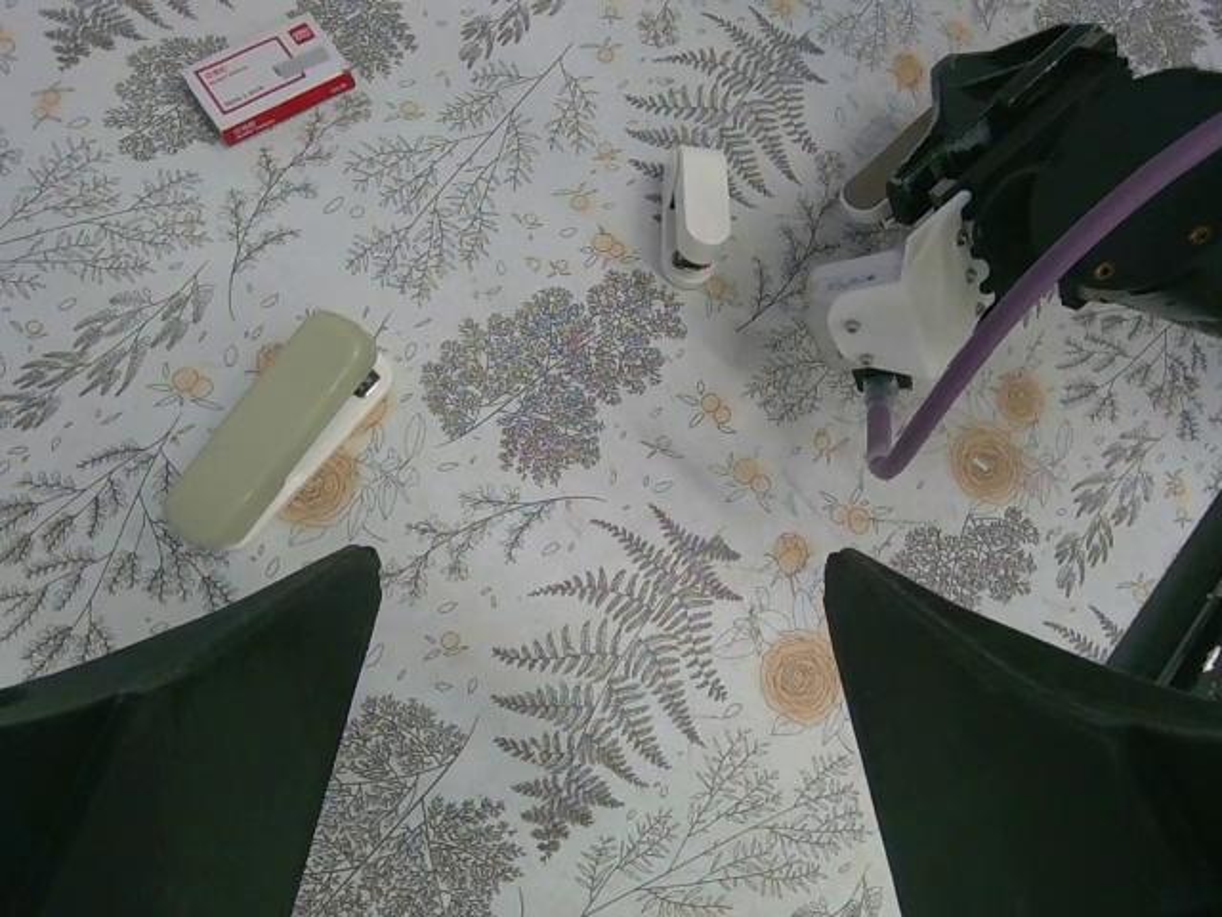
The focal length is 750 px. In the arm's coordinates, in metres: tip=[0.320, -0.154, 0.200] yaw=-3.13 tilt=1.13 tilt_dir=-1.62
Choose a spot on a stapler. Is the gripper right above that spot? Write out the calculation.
Stapler: at (697, 176)
Spot straight below the gripper: (542, 615)
Gap right in the image ~ 0.063 m
Gap up in the image ~ 0.198 m
Image right, in the arm's axes = (cos(yaw), sin(yaw)) = (cos(-3.13), sin(-3.13)) = (-1.000, -0.012)
Image up, in the arm's axes = (-sin(yaw), cos(yaw)) = (0.012, -1.000)
Move = gap right * image right + gap up * image up = 0.063 * (-1.000, -0.012) + 0.198 * (0.012, -1.000) = (-0.061, -0.199) m
Target = tip + move = (0.320, -0.154) + (-0.061, -0.199) = (0.259, -0.353) m
Distance to move = sqrt((-0.061)**2 + (-0.199)**2) = 0.208 m
Lined up (within 0.02 m)? 0.208 >= 0.02, so no
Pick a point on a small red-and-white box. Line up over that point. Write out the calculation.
Small red-and-white box: at (252, 86)
Spot straight below the gripper: (542, 615)
Gap right in the image ~ -0.144 m
Gap up in the image ~ 0.239 m
Image right, in the arm's axes = (cos(yaw), sin(yaw)) = (cos(-3.13), sin(-3.13)) = (-1.000, -0.012)
Image up, in the arm's axes = (-sin(yaw), cos(yaw)) = (0.012, -1.000)
Move = gap right * image right + gap up * image up = -0.144 * (-1.000, -0.012) + 0.239 * (0.012, -1.000) = (0.147, -0.237) m
Target = tip + move = (0.320, -0.154) + (0.147, -0.237) = (0.467, -0.391) m
Distance to move = sqrt(0.147**2 + (-0.237)**2) = 0.279 m
Lined up before the move (within 0.02 m)? 0.279 >= 0.02, so no
